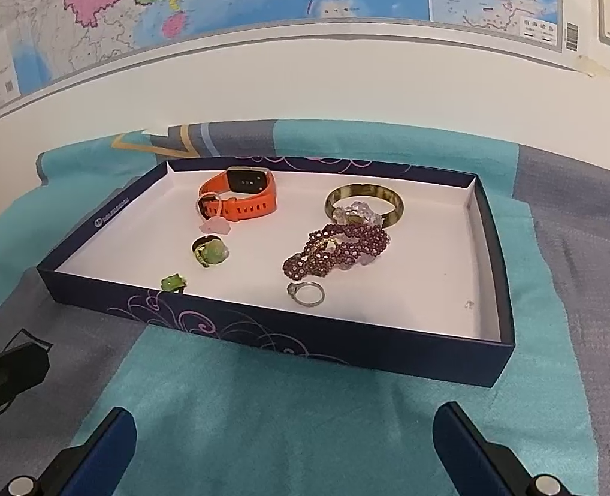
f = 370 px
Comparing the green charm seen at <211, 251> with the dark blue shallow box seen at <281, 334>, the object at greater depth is the green charm.
